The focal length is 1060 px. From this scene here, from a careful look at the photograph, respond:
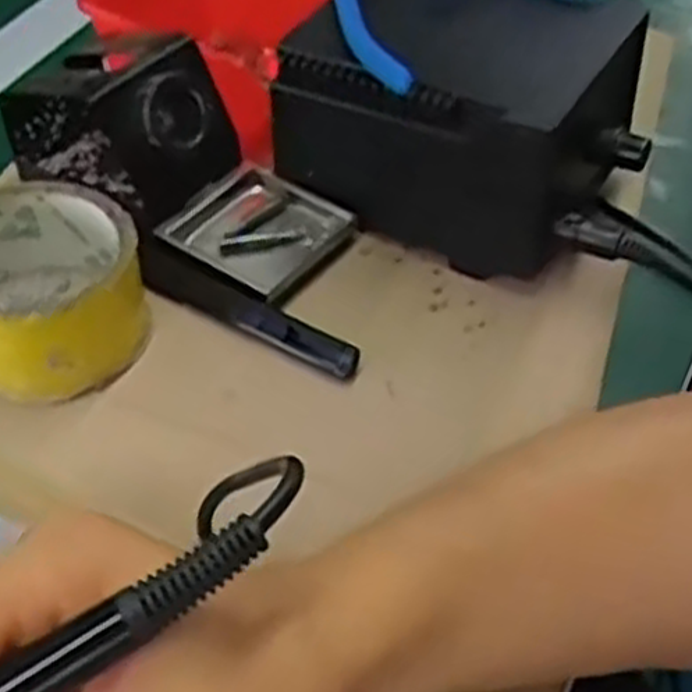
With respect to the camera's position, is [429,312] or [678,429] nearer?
[678,429]

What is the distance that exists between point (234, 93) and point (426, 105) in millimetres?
113

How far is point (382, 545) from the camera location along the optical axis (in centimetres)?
29.0

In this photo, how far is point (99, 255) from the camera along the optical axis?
1.596ft

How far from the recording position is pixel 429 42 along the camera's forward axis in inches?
19.39

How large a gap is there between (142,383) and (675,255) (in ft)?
0.830

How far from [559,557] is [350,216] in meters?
0.242

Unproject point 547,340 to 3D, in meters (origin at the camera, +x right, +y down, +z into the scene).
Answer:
(0.092, -0.002, 0.485)

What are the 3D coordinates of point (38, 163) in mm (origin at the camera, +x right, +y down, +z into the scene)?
(-155, -91, 541)

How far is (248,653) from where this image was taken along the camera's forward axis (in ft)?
0.768

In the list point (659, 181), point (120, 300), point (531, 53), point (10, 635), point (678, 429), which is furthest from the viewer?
point (659, 181)

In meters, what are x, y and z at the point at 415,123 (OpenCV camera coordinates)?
(0.030, -0.094, 0.461)

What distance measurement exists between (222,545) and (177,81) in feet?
1.046

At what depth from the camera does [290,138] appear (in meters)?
0.508

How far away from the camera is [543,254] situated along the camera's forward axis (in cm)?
49.3

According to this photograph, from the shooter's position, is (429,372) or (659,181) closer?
(429,372)

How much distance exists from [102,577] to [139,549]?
1.2 cm

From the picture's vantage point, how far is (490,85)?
1.609 ft

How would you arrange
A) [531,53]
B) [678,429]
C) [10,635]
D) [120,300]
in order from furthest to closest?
1. [531,53]
2. [120,300]
3. [678,429]
4. [10,635]

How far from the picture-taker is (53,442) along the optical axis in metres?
0.422

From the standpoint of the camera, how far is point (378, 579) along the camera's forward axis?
0.906 feet

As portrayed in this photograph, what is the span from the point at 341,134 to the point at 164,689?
32.0 centimetres
